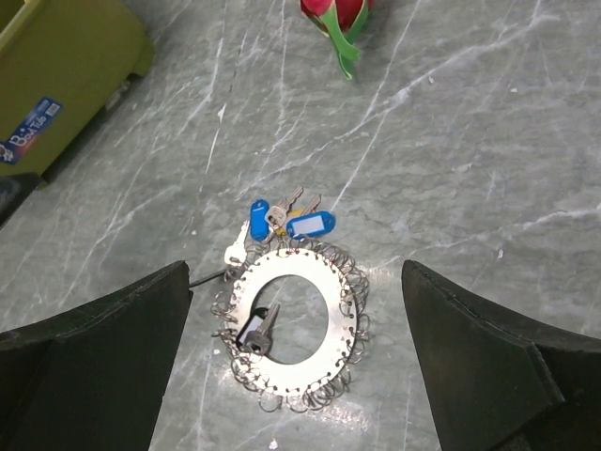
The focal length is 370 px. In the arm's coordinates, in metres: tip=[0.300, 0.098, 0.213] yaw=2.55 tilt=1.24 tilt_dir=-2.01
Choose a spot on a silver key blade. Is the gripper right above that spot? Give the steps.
Silver key blade: pixel (272, 314)
Going straight down, the gripper lands at: (400, 312)
Error right in the picture ≈ -0.126 m
Error up in the picture ≈ 0.002 m
Picture right, in the arm's axes = (cos(yaw), sin(yaw)) = (cos(2.55), sin(2.55)) = (-0.830, 0.558)
Picture up, in the arm's axes = (-sin(yaw), cos(yaw)) = (-0.558, -0.830)
Move = error right · picture right + error up · picture up = -0.126 · (-0.830, 0.558) + 0.002 · (-0.558, -0.830) = (0.103, -0.072) m
New position = tip + move = (0.300, 0.098) + (0.103, -0.072) = (0.403, 0.026) m
Distance to move = √(0.103² + (-0.072)²) = 0.126 m
Lined up (within 0.02 m)? 0.126 ≥ 0.02, so no
